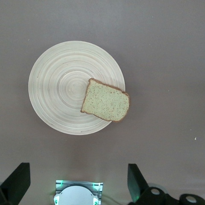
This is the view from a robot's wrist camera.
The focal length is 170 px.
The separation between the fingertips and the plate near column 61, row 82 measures 40 centimeters.
